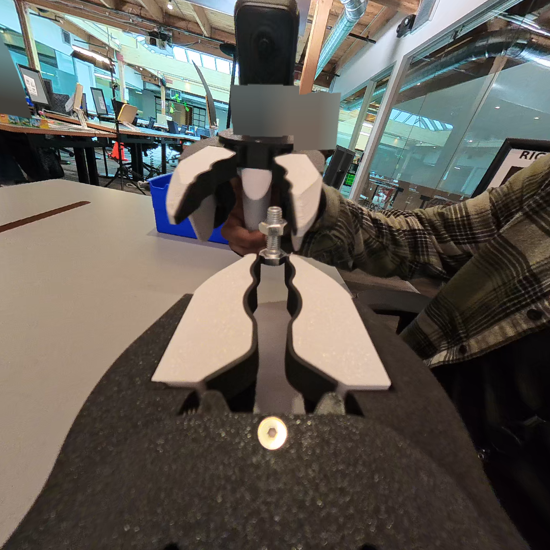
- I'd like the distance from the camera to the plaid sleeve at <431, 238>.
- That's 34.3 cm.
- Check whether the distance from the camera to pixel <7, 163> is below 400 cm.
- yes
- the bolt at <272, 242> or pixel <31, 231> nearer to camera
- The bolt at <272, 242> is closer to the camera.
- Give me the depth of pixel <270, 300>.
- 34.9 cm from the camera.
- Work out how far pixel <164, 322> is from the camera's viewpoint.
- That's 8.1 cm.
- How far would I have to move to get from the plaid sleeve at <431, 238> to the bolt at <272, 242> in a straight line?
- Best guess: 32.2 cm.
